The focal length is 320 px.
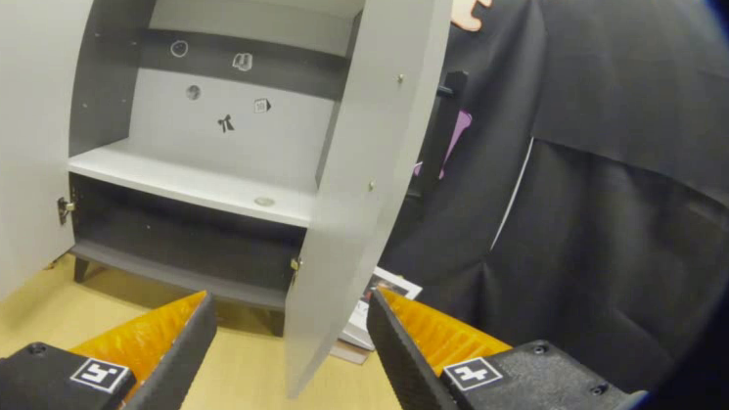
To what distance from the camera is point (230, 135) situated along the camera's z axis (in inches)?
25.57

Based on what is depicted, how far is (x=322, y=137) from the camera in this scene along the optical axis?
691 mm

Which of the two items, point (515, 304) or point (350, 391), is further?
point (515, 304)

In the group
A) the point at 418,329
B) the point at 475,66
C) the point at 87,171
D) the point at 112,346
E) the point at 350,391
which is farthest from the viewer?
the point at 475,66

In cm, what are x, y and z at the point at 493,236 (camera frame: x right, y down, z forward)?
(51.7, 14.6, 116.1)

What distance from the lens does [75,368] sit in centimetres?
5.0

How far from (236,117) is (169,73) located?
20.6 centimetres

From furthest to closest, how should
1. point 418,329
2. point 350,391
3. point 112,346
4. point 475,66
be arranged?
1. point 475,66
2. point 350,391
3. point 418,329
4. point 112,346

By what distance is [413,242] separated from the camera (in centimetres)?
118.4

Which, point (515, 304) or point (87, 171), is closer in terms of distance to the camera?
point (87, 171)

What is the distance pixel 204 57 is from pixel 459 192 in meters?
0.949

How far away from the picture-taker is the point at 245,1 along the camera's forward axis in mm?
518

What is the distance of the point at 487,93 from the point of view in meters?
0.986

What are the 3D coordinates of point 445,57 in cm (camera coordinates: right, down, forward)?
(30.9, -55.0, 94.0)

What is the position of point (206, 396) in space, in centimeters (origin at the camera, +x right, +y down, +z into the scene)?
(-24.6, 40.8, 41.2)

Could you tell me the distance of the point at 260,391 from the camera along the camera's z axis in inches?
18.28

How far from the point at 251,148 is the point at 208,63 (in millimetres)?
250

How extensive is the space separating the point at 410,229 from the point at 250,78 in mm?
814

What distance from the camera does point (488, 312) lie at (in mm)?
1116

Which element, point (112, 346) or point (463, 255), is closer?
point (112, 346)

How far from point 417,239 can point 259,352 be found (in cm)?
76.9

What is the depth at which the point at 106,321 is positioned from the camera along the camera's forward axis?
0.470 meters

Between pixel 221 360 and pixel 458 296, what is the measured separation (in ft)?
3.381
